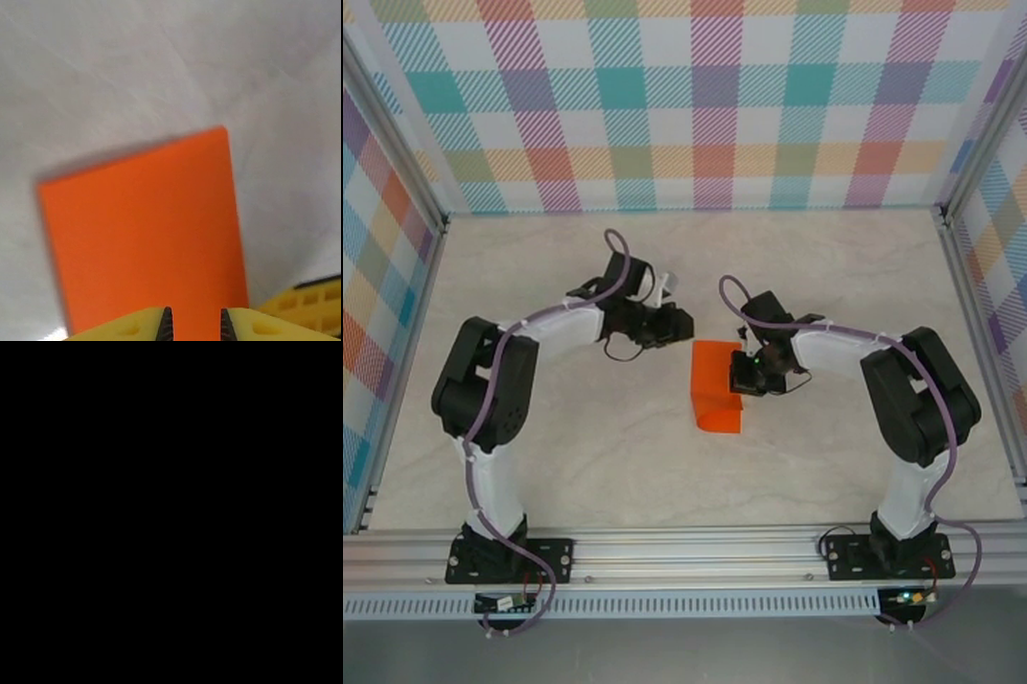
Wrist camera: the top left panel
In 3D, how far are the fingertips from the orange sheet located at [141, 224]? (Unit: inches) Just the number. Answer: 2.9
